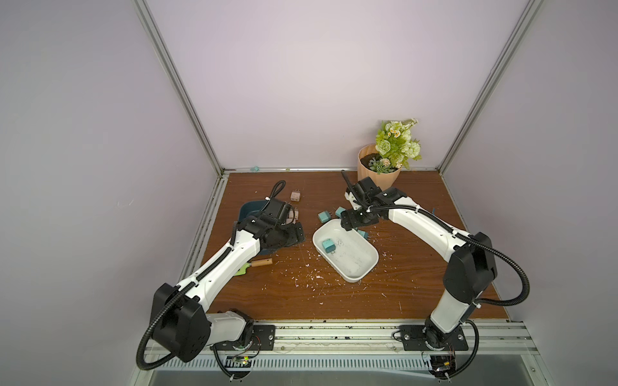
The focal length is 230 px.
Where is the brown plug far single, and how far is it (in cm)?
(295, 195), 110.0 cm
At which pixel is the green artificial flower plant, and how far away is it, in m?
(395, 147), 0.934 m
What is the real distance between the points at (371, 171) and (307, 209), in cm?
33.5
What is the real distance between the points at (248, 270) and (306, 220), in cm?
31.7
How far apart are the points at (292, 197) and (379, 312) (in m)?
0.59
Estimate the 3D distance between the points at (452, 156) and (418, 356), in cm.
88.5
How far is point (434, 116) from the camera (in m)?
1.03
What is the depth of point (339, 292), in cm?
84.5
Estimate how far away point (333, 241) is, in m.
0.97
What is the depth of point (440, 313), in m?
0.61
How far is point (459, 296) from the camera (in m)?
0.49
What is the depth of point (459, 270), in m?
0.46
